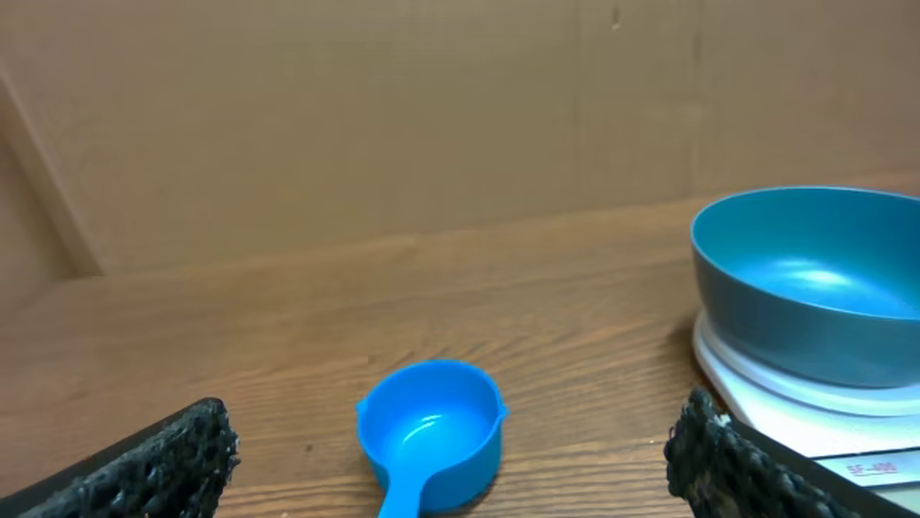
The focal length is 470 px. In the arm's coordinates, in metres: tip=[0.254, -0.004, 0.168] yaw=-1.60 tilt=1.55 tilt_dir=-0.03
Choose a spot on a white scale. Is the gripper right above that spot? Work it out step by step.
White scale: at (851, 426)
Going straight down, the gripper lands: below the picture
Error right in the picture ≈ 0.202 m
Error up in the picture ≈ 0.118 m
Picture right, in the arm's axes = (cos(yaw), sin(yaw)) = (cos(-1.60), sin(-1.60)) = (-0.029, -1.000)
Picture up, in the arm's axes = (-sin(yaw), cos(yaw)) = (1.000, -0.029)
Move = error right · picture right + error up · picture up = 0.202 · (-0.029, -1.000) + 0.118 · (1.000, -0.029) = (0.112, -0.205) m
Target = tip + move = (0.254, -0.004) + (0.112, -0.205) = (0.366, -0.209) m
Distance to move = √(0.112² + (-0.205)²) = 0.234 m
Lined up (within 0.02 m)? 0.234 ≥ 0.02, so no
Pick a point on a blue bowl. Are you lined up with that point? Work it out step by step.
Blue bowl: at (807, 256)
Going straight down, the gripper lands: below the picture
Error right in the picture ≈ 0.255 m
Error up in the picture ≈ 0.251 m
Picture right, in the arm's axes = (cos(yaw), sin(yaw)) = (cos(-1.60), sin(-1.60)) = (-0.029, -1.000)
Picture up, in the arm's axes = (-sin(yaw), cos(yaw)) = (1.000, -0.029)
Move = error right · picture right + error up · picture up = 0.255 · (-0.029, -1.000) + 0.251 · (1.000, -0.029) = (0.244, -0.262) m
Target = tip + move = (0.254, -0.004) + (0.244, -0.262) = (0.498, -0.266) m
Distance to move = √(0.244² + (-0.262)²) = 0.358 m
Lined up (within 0.02 m)? 0.358 ≥ 0.02, so no
